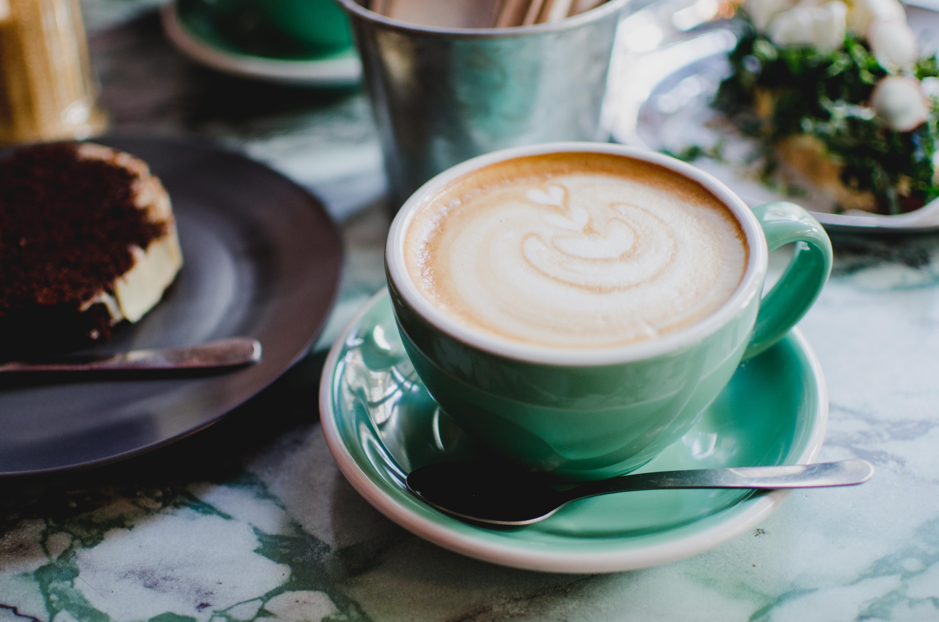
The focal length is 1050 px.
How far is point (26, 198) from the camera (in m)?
0.41
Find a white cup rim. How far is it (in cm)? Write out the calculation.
Pixel: (579, 353)
Opposite edges: (385, 260), (765, 269)
Size in pixels = sqrt((765 - 385)^2 + (269 - 260)^2) = 380 px
Physical size: about 10.1 cm
Distance from the camera = focal length * physical size / size in pixels = 1050 * 10.1 / 380 = 27.9 cm
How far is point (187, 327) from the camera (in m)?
0.38
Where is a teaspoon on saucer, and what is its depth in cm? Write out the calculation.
Pixel: (546, 493)
Opposite edges: (415, 493), (873, 471)
Size in pixels = sqrt((873 - 415)^2 + (493 - 471)^2) = 459 px
Physical size: about 12.5 cm
Distance from the camera = focal length * physical size / size in pixels = 1050 * 12.5 / 459 = 28.6 cm
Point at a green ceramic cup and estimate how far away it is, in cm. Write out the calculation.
Pixel: (610, 380)
Opposite edges: (430, 391), (821, 289)
Size in pixels = sqrt((821 - 430)^2 + (391 - 289)^2) = 404 px
Physical size: about 10.8 cm
Distance from the camera = focal length * physical size / size in pixels = 1050 * 10.8 / 404 = 28.1 cm
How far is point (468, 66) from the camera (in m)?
0.38
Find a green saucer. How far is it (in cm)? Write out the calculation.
Pixel: (583, 529)
Opposite edges: (328, 443), (808, 461)
Size in pixels = sqrt((808 - 328)^2 + (461 - 443)^2) = 480 px
Physical size: about 13.8 cm
Distance from the camera = focal length * physical size / size in pixels = 1050 * 13.8 / 480 = 30.2 cm
